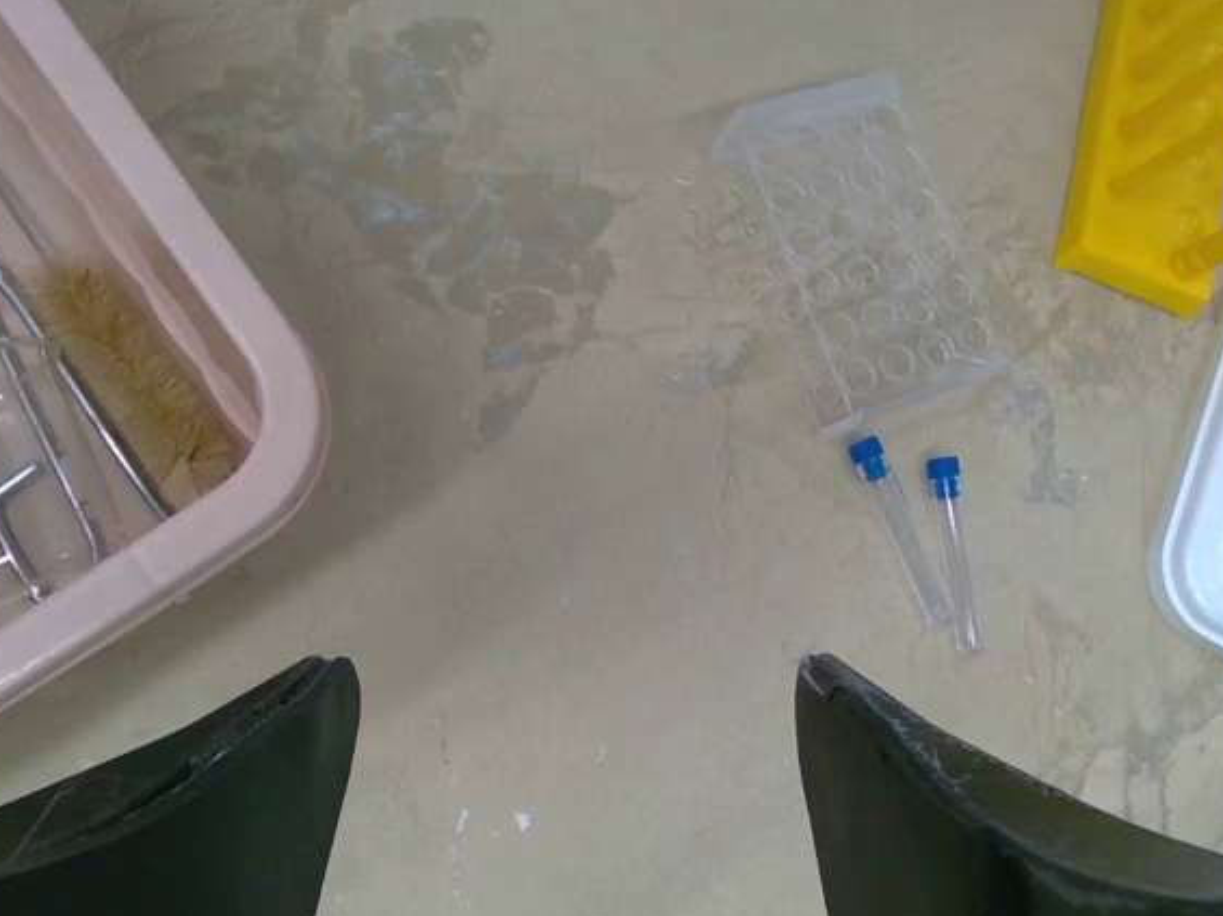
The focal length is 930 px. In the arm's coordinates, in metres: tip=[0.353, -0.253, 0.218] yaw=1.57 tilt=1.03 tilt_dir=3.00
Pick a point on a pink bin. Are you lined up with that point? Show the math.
Pink bin: at (185, 282)
Spot straight below the gripper: (465, 684)
Error right in the picture ≈ -0.076 m
Error up in the picture ≈ 0.084 m
Picture right, in the arm's axes = (cos(yaw), sin(yaw)) = (cos(1.57), sin(1.57)) = (0.001, 1.000)
Picture up, in the arm's axes = (-sin(yaw), cos(yaw)) = (-1.000, 0.001)
Move = error right × picture right + error up × picture up = -0.076 × (0.001, 1.000) + 0.084 × (-1.000, 0.001) = (-0.084, -0.076) m
New position = tip + move = (0.353, -0.253) + (-0.084, -0.076) = (0.269, -0.329) m
Length of the move = √((-0.084)² + (-0.076)²) = 0.113 m
Lined up (within 0.02 m)? 0.113 ≥ 0.02, so no
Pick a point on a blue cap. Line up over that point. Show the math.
Blue cap: at (866, 451)
Spot straight below the gripper: (465, 684)
Error right in the picture ≈ 0.158 m
Error up in the picture ≈ 0.095 m
Picture right, in the arm's axes = (cos(yaw), sin(yaw)) = (cos(1.57), sin(1.57)) = (0.001, 1.000)
Picture up, in the arm's axes = (-sin(yaw), cos(yaw)) = (-1.000, 0.001)
Move = error right × picture right + error up × picture up = 0.158 × (0.001, 1.000) + 0.095 × (-1.000, 0.001) = (-0.095, 0.158) m
New position = tip + move = (0.353, -0.253) + (-0.095, 0.158) = (0.258, -0.095) m
Length of the move = √((-0.095)² + 0.158²) = 0.184 m
Lined up already (within 0.02 m)? 0.184 ≥ 0.02, so no
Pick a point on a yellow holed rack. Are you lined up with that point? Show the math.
Yellow holed rack: at (1146, 234)
Spot straight below the gripper: (465, 684)
Error right in the picture ≈ 0.301 m
Error up in the picture ≈ 0.205 m
Picture right, in the arm's axes = (cos(yaw), sin(yaw)) = (cos(1.57), sin(1.57)) = (0.001, 1.000)
Picture up, in the arm's axes = (-sin(yaw), cos(yaw)) = (-1.000, 0.001)
Move = error right × picture right + error up × picture up = 0.301 × (0.001, 1.000) + 0.205 × (-1.000, 0.001) = (-0.205, 0.301) m
New position = tip + move = (0.353, -0.253) + (-0.205, 0.301) = (0.148, 0.048) m
Length of the move = √((-0.205)² + 0.301²) = 0.364 m
Lined up (within 0.02 m)? 0.364 ≥ 0.02, so no
